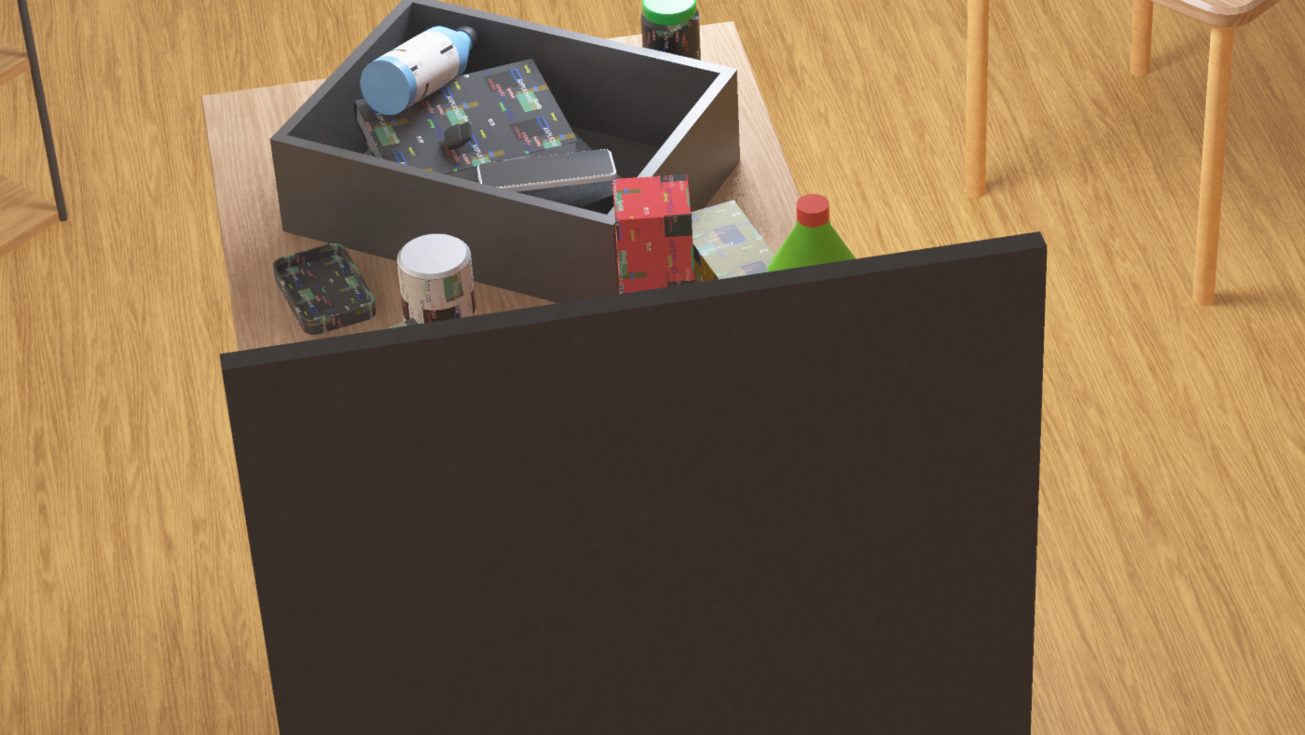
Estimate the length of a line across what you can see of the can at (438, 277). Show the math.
Real span ≈ 7.3 cm
Endpoints: (399, 282), (472, 273)
Span in pixels = √((472 − 399)² + (282 − 273)²) = 74 px
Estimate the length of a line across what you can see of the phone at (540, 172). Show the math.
Real span ≈ 14.1 cm
Endpoints: (479, 179), (613, 164)
Span in pixels = √((613 − 479)² + (179 − 164)²) = 135 px
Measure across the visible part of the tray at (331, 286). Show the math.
Real span ≈ 8.2 cm
Endpoints: (286, 299), (362, 278)
Span in pixels = √((362 − 286)² + (299 − 278)²) = 79 px
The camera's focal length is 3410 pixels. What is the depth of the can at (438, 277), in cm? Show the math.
Depth = focal length × real span / span in pixels = 3410 × 7.3 / 74 = 336.4 cm
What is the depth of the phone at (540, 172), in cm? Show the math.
Depth = focal length × real span / span in pixels = 3410 × 14.1 / 135 = 356.2 cm
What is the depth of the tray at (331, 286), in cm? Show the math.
Depth = focal length × real span / span in pixels = 3410 × 8.2 / 79 = 353.9 cm
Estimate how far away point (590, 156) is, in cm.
358.3
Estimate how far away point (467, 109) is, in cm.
364.5
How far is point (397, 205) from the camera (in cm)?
354.2
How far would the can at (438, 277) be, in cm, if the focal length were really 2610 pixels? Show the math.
Depth = focal length × real span / span in pixels = 2610 × 7.3 / 74 = 257.5 cm
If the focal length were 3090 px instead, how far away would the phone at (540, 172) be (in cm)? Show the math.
Depth = focal length × real span / span in pixels = 3090 × 14.1 / 135 = 322.7 cm
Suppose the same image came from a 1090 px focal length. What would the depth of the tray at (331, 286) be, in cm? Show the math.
Depth = focal length × real span / span in pixels = 1090 × 8.2 / 79 = 113.1 cm
